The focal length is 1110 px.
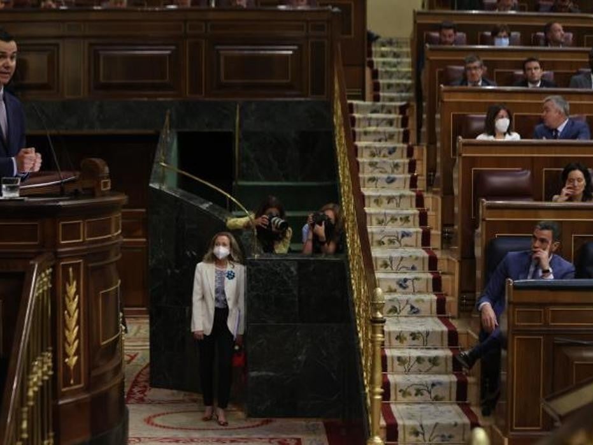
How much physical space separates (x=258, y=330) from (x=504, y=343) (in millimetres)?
2285

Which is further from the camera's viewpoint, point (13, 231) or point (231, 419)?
point (231, 419)

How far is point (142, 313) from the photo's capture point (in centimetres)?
1041

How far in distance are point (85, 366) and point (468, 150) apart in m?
3.10

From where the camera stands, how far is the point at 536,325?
4881 mm

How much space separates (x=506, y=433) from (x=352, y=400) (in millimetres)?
1873

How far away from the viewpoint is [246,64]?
9188mm

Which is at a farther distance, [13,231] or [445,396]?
[445,396]

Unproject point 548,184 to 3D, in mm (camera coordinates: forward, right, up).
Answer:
(6619, 1515, 228)

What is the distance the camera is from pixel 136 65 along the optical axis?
30.1ft

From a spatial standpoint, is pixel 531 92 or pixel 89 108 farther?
pixel 89 108

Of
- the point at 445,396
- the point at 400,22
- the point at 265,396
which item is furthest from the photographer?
the point at 400,22

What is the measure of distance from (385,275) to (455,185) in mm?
692

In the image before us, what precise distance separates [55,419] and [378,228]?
355 centimetres

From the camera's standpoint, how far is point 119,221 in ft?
14.7

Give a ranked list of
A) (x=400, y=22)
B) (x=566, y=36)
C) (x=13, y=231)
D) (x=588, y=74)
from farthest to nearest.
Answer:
(x=400, y=22) → (x=566, y=36) → (x=588, y=74) → (x=13, y=231)

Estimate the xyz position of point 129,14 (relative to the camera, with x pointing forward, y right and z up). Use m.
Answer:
(9.19, -1.38, 1.72)

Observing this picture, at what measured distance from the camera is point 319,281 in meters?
6.89

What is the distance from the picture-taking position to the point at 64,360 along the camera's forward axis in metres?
4.08

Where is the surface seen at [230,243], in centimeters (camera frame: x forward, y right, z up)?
(689, -41, -13)

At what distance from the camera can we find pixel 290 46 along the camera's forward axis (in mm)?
9174

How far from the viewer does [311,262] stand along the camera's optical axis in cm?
691

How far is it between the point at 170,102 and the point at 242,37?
80 cm
